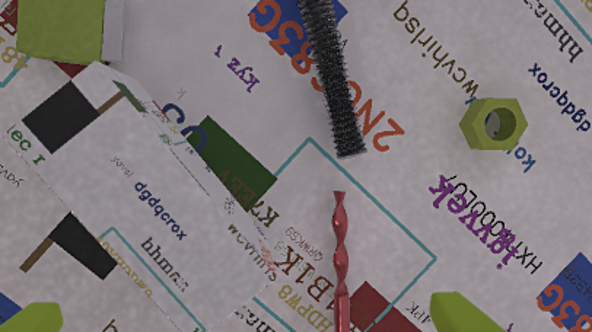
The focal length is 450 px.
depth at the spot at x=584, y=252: 254 mm
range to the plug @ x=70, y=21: 200 mm
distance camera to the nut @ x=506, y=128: 235 mm
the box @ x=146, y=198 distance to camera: 155 mm
